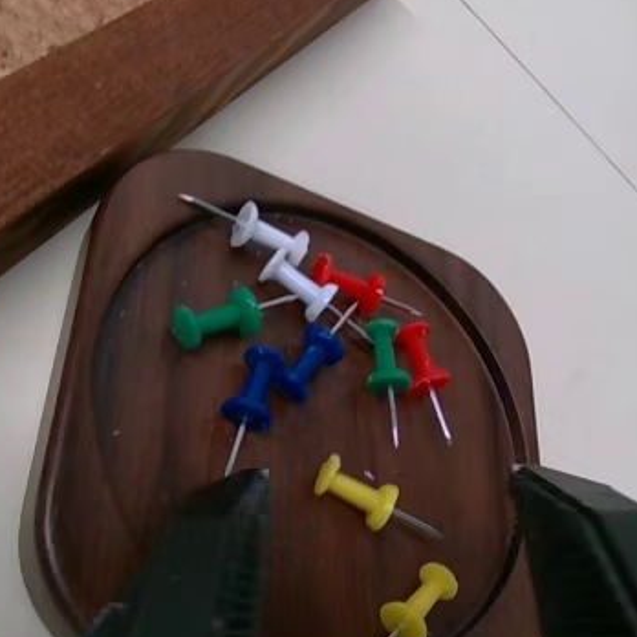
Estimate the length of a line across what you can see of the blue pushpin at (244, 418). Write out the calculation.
Physical span ≈ 2.3 cm
Edges: (233, 467), (262, 346)
Span in the image = √((262 − 233)² + (467 − 346)²) = 124 px
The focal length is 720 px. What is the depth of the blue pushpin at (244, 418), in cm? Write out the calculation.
Distance = focal length × physical span ÷ span in the image = 720 × 2.3 ÷ 124 = 13.4 cm
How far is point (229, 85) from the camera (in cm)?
14.8
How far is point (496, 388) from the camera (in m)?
0.168
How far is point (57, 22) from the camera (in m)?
0.124
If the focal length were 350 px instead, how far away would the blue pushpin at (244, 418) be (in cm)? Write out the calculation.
Distance = focal length × physical span ÷ span in the image = 350 × 2.3 ÷ 124 = 6.5 cm
